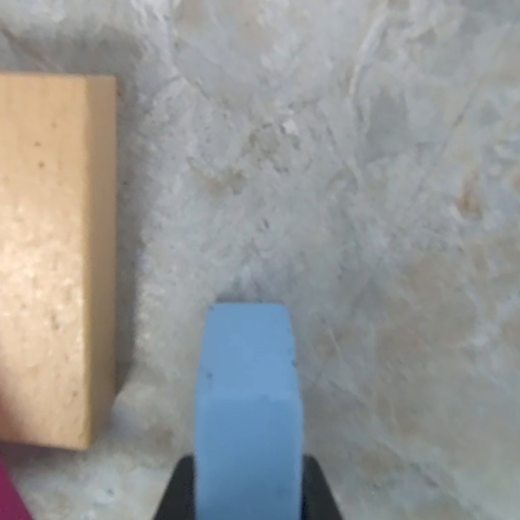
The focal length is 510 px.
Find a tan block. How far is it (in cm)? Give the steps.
Pixel: (14, 138)
Opposite edges: (10, 73), (13, 441)
Size in pixels = sqrt((13 - 10)**2 + (441 - 73)**2) = 368 px
Actual size ~ 5.9 cm
Distance = focal length * actual size / size in pixels = 510 * 5.9 / 368 = 8.2 cm
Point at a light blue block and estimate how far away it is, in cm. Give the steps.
Pixel: (247, 394)
Opposite edges: (196, 476), (301, 476)
Size in pixels = 301 - 196 = 105 px
Actual size ~ 1.5 cm
Distance = focal length * actual size / size in pixels = 510 * 1.5 / 105 = 7.3 cm
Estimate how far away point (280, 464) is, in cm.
7.1
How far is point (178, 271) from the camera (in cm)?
9.9
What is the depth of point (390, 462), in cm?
10.4
